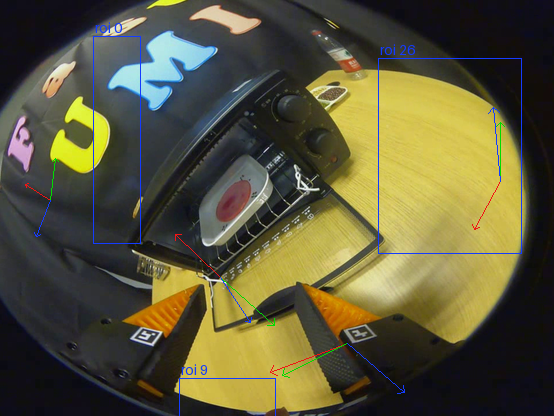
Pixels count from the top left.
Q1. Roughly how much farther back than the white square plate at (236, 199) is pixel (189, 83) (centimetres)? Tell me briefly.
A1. Around 18 cm, I think.

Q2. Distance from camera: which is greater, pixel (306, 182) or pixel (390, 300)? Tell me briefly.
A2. The farther one is pixel (306, 182).

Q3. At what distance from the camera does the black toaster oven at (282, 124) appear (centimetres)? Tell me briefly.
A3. It's 19 cm away.

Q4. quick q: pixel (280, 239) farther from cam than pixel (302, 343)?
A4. Yes

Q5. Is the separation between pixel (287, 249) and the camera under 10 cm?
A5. No

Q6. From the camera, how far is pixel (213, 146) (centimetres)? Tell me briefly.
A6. Depth: 18 cm.

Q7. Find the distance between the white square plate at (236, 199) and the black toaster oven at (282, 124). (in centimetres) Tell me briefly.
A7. About 14 cm, straight-line.

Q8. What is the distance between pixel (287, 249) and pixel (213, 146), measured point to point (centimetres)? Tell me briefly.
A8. Roughly 18 cm in a straight line.

